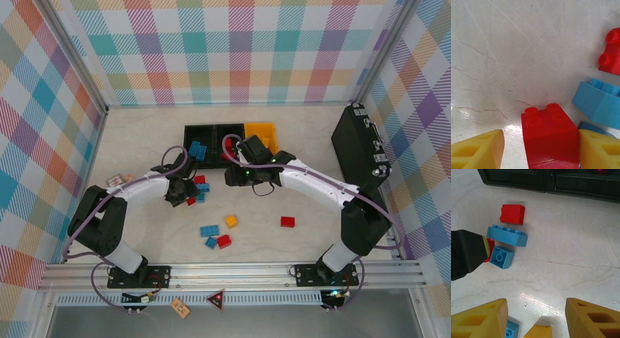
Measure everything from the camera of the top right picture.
| lens-to-long blue brick seen at (614, 106) distance | 8.0 centimeters |
| the long blue brick seen at (614, 106) left/right of gripper | right |
| vertical error from the tool axis to the long blue brick seen at (614, 106), wrist view | up: 2.6 centimeters |
